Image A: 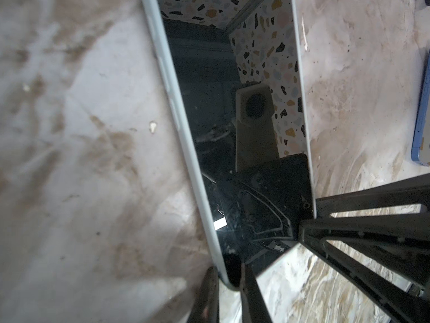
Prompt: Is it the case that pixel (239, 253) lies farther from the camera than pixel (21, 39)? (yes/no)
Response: Yes

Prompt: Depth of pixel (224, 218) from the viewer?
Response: 9.5 cm from the camera.

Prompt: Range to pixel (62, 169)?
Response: It's roughly 6.7 cm from the lens.

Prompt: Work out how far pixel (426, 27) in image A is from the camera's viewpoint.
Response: Its depth is about 22.5 cm.

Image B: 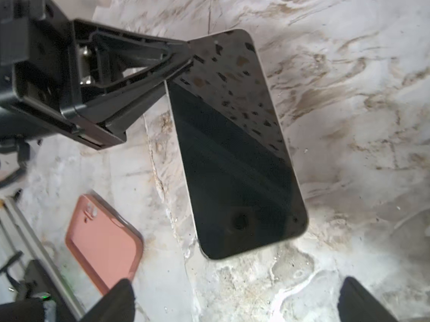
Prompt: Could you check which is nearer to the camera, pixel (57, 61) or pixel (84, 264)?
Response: The closer one is pixel (57, 61).

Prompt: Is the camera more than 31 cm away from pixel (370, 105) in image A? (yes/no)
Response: No

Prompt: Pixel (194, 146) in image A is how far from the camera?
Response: Looks like 8.2 cm.

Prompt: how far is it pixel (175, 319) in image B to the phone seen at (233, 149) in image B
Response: Close to 18.5 cm.

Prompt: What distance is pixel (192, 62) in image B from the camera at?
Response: Close to 18.4 cm.

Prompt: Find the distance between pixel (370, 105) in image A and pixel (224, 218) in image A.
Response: Best guess: 17.6 cm.

